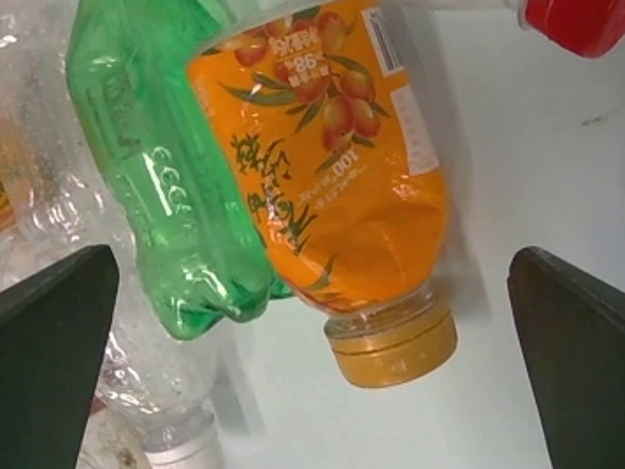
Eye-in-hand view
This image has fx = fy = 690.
Which one's further back, the point at 201,441 or the point at 371,150? Reply in plain English.
It would be the point at 201,441.
Need depth of the point at 139,259 from the camera. Give it in mm. A rough figure will do. Reply in plain English.
247 millimetres from the camera.
Guess how far the point at 520,276 is from the lens. Give it in mm. A rough figure will do. Reply in plain English.
The point at 520,276 sits about 142 millimetres away.
From where this photo was taken, how far away is the point at 367,218, in mm? A rough figure will do. Reply in plain English.
Roughly 194 millimetres from the viewpoint.
Range to the point at 462,71, in mm? A rough figure will do. Reply in plain English.
Maybe 205 millimetres.
how far away is the point at 531,53 from the camera in this shot
Give it in mm. A rough figure will do. Reply in plain English.
Close to 191 millimetres.
